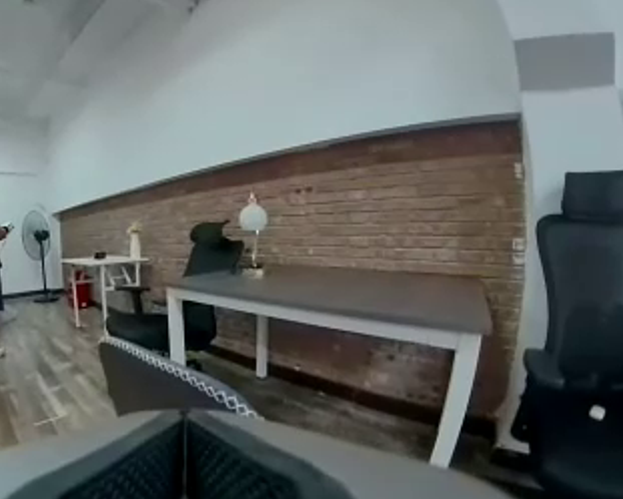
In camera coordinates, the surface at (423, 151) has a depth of 1.44 metres.
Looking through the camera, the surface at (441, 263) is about 1.44 metres away.
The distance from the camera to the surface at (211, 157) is 1.85 metres.
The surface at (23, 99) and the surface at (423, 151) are 4.61 metres apart.
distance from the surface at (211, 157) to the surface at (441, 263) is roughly 1.44 metres
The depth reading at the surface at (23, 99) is 2.54 metres.
